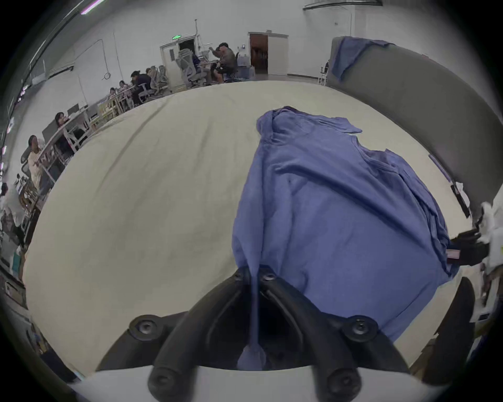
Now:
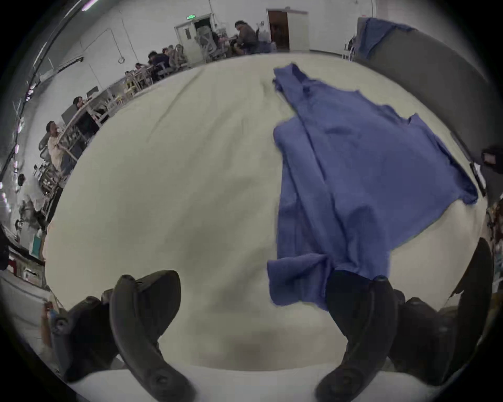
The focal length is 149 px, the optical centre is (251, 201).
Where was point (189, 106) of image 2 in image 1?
[132, 162]
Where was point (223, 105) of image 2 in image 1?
[158, 167]
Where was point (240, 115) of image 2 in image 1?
[167, 187]
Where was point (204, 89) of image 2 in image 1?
[154, 136]
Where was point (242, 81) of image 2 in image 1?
[191, 126]
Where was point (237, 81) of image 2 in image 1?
[186, 127]
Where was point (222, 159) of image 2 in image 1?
[139, 255]
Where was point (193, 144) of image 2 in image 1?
[121, 226]
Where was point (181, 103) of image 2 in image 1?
[128, 156]
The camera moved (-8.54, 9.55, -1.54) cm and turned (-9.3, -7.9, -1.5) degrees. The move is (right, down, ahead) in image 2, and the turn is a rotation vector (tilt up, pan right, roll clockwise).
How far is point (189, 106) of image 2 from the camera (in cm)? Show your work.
Match in image 1: (132, 162)
Lens distortion: too large to triangulate
Estimated depth ≈ 30.8 cm
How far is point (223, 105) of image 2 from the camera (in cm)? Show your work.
Match in image 1: (158, 167)
Lens distortion: too large to triangulate
Estimated depth ≈ 27.7 cm
